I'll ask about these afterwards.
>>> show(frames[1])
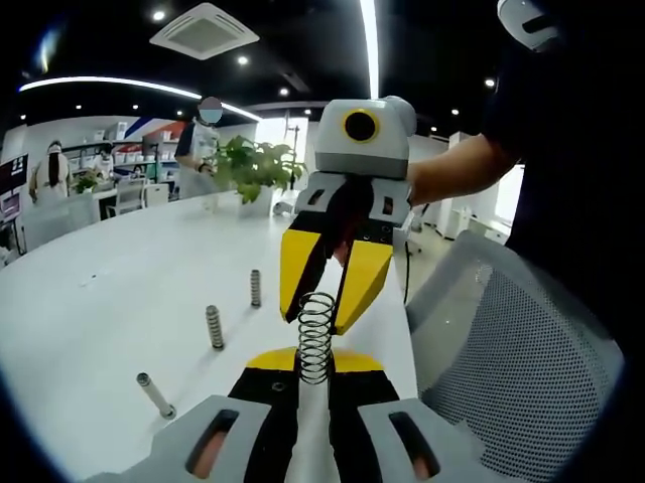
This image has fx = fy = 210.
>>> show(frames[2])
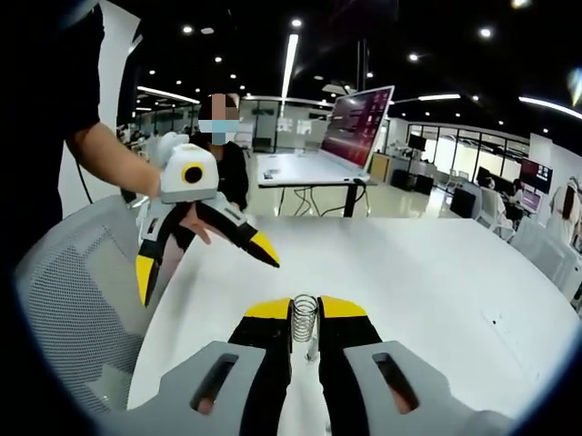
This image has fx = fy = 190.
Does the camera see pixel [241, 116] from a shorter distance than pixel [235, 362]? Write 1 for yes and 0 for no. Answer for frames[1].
0
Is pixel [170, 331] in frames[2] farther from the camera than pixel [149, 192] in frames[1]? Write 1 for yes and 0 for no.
0
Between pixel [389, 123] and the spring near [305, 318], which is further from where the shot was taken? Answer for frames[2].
Pixel [389, 123]
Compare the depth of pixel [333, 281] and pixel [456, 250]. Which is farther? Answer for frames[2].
Pixel [456, 250]
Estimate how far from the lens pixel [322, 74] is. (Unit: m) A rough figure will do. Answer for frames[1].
2.9 metres
